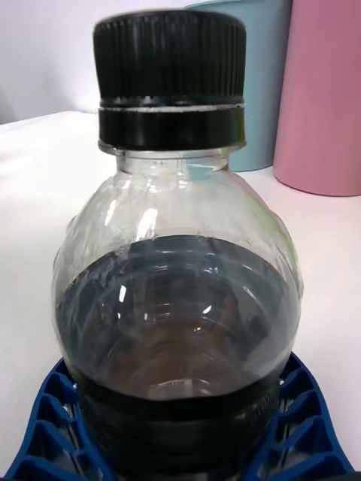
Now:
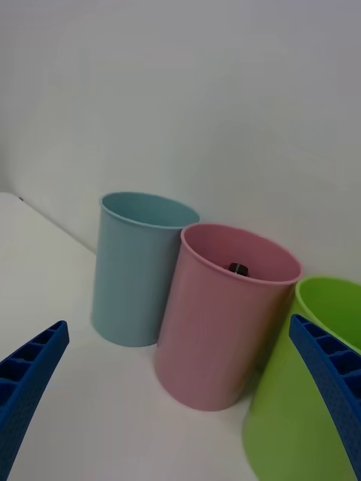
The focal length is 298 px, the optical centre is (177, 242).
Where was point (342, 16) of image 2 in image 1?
out of view
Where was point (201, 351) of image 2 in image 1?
[335, 117]
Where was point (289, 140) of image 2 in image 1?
out of view
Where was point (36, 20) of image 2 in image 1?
out of view
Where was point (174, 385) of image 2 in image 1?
[304, 178]
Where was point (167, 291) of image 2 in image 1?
[274, 92]
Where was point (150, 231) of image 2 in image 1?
[250, 6]
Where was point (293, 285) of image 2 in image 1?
out of view
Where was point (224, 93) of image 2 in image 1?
out of view
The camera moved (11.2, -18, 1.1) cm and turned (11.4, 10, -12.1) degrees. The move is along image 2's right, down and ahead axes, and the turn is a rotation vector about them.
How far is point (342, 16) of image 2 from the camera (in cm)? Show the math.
Same point in image 1: out of view, so can't triangulate
Depth ~ 35.5 cm
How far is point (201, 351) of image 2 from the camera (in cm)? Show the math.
Same point in image 1: (335, 117)
Lens distortion: small
Corrected for the turn = (335, 117) rotated by (-11.4, -10, 12.1) degrees = (282, 214)
Shift in y = 214 - 351 = -137 px
Pixels from centre = 214 - 242 = -28 px
Depth = (focal length * move down - pixels from centre * move ahead) / shift = (298 * (-18) - (-28) * 1.1) / (-137) = (-5364 - (-30.8)) / (-137) = -5333.2 / (-137) = 38.9 cm
